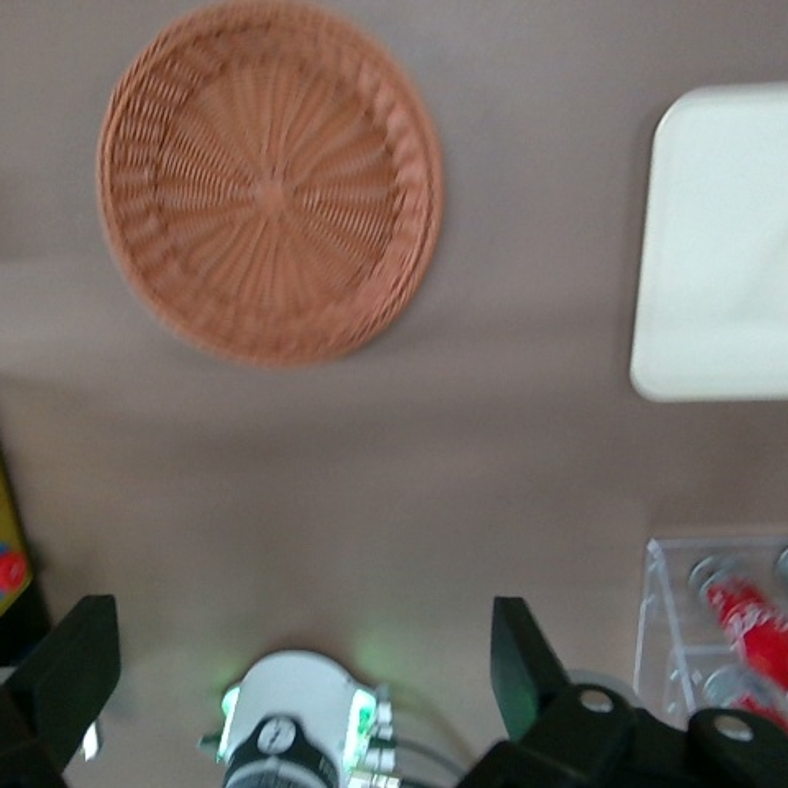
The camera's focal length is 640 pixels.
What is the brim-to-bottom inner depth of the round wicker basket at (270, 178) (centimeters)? 4
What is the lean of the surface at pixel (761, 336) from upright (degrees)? 89
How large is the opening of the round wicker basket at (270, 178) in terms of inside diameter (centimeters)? 27
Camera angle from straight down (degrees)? 19
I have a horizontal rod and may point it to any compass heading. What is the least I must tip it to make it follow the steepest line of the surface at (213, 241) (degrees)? 1
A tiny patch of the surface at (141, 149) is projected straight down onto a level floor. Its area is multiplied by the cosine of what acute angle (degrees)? 53
